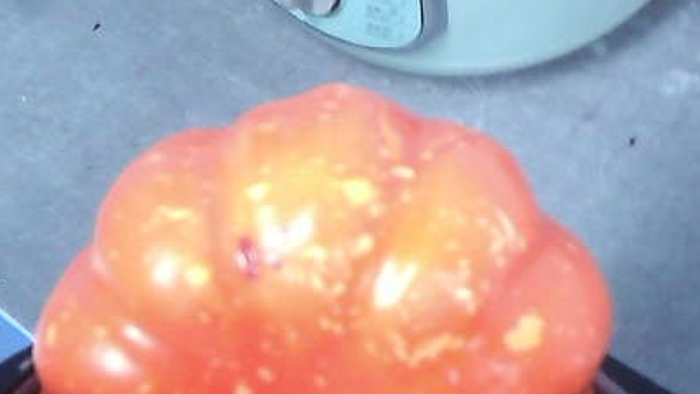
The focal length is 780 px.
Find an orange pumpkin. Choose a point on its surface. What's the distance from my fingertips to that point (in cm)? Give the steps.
Where the fingertips would meet: at (312, 353), depth ≈ 13.4 cm
Orange pumpkin: at (326, 344), depth ≈ 9.2 cm
Ahead = object depth - fingertip depth = 9.2 - 13.4 = -4.2 cm
Right of the fingertips ≈ 0.2 cm
Down from the fingertips ≈ -0.9 cm
Straight-line distance = sqrt(ahead^2 + right^2 + down^2) = sqrt((-4.2)^2 + 0.2^2 + (-0.9)^2) = 4.3 cm
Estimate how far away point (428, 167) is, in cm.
9.9
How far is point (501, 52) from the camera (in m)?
0.373
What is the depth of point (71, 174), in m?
0.424
